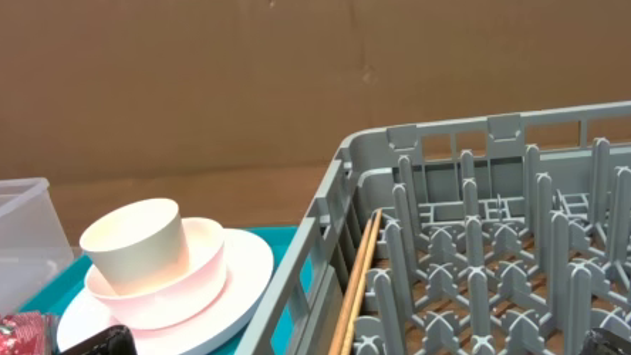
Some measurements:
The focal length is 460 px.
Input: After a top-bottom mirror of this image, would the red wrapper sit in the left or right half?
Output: Left
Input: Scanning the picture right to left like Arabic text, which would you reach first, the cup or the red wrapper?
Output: The cup
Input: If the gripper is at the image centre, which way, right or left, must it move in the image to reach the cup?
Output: Left
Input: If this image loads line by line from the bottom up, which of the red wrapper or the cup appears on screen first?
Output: The red wrapper
